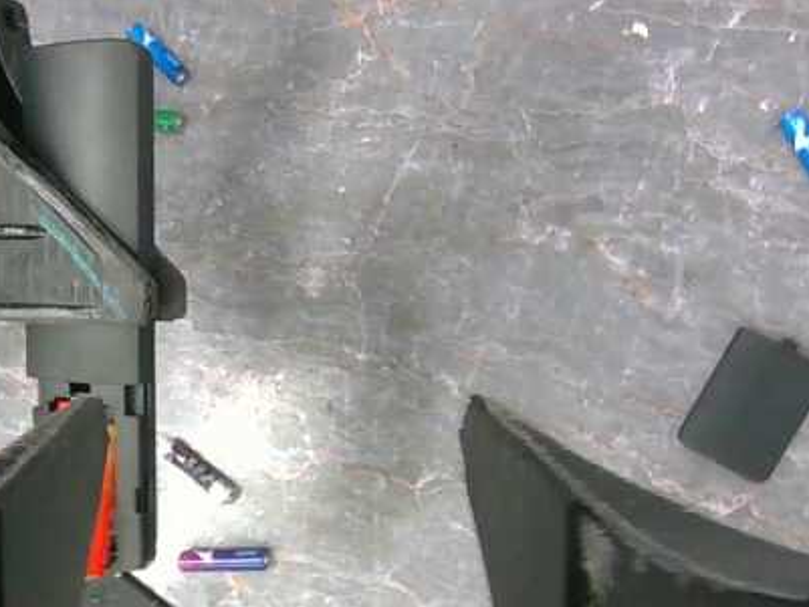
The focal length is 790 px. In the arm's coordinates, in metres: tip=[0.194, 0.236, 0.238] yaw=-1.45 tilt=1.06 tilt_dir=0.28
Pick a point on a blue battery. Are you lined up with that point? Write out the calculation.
Blue battery: at (795, 126)
Where the gripper would land, going straight down: (420, 431)
Offset right in the image: about 0.166 m
Offset up in the image: about 0.125 m
Image right, in the arm's axes = (cos(yaw), sin(yaw)) = (cos(-1.45), sin(-1.45)) = (0.121, -0.993)
Image up, in the arm's axes = (-sin(yaw), cos(yaw)) = (0.993, 0.121)
Move = offset right * image right + offset up * image up = 0.166 * (0.121, -0.993) + 0.125 * (0.993, 0.121) = (0.144, -0.150) m
Target = tip + move = (0.194, 0.236) + (0.144, -0.150) = (0.338, 0.086) m
Length of the move = sqrt(0.144^2 + (-0.150)^2) = 0.208 m
Lined up (within 0.02 m)? 0.208 >= 0.02, so no
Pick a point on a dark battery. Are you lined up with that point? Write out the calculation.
Dark battery: at (186, 458)
Where the gripper would land, going straight down: (420, 431)
Offset right in the image: about -0.113 m
Offset up in the image: about -0.011 m
Image right, in the arm's axes = (cos(yaw), sin(yaw)) = (cos(-1.45), sin(-1.45)) = (0.121, -0.993)
Image up, in the arm's axes = (-sin(yaw), cos(yaw)) = (0.993, 0.121)
Move = offset right * image right + offset up * image up = -0.113 * (0.121, -0.993) + (-0.011) * (0.993, 0.121) = (-0.025, 0.111) m
Target = tip + move = (0.194, 0.236) + (-0.025, 0.111) = (0.169, 0.347) m
Length of the move = sqrt((-0.025)^2 + 0.111^2) = 0.114 m
Lined up (within 0.02 m)? 0.114 >= 0.02, so no
